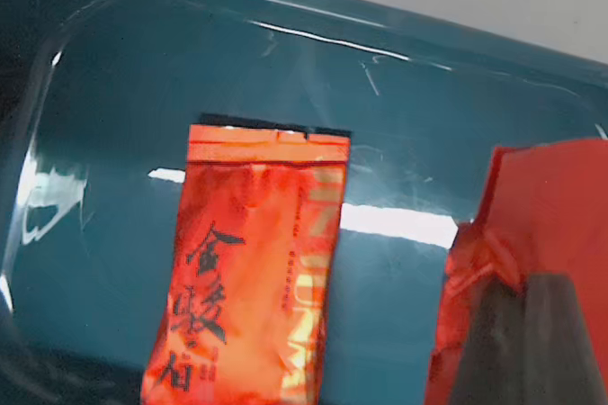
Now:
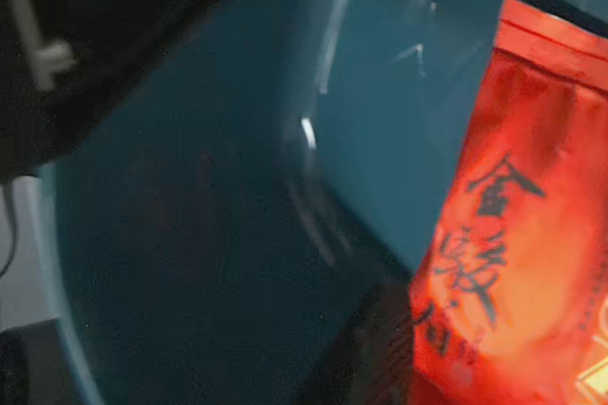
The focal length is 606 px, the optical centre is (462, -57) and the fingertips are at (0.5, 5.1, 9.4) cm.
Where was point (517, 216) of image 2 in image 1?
[226, 263]
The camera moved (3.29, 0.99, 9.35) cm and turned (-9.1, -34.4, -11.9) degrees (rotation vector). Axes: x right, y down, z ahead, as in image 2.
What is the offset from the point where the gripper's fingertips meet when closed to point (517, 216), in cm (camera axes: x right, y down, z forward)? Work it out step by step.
In image 1: (226, 263)
Lens distortion: small, but non-square pixels can throw off triangulation
Depth ≈ 11.2 cm
Right of the camera ≈ 1.0 cm
Down from the camera ≈ 4.7 cm
From the fingertips = (right, down, depth) − fingertips = (1.0, 4.7, 11.2) − (0.5, 5.1, 9.4) = (0.5, -0.4, 1.8) cm
Between the fingers? no
